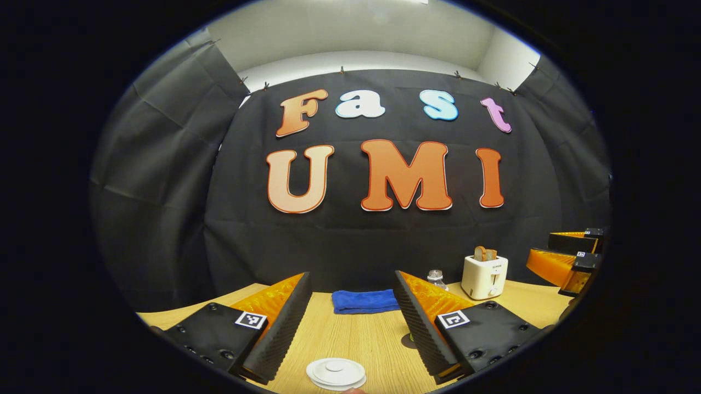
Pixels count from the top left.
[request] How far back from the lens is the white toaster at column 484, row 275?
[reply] 15.1 in
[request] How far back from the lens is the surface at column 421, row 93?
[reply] 29.1 in
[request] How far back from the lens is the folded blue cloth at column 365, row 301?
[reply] 19.7 in
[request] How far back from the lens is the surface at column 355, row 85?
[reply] 30.4 in
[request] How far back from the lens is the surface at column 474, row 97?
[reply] 26.9 in
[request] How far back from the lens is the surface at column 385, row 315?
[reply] 17.3 in
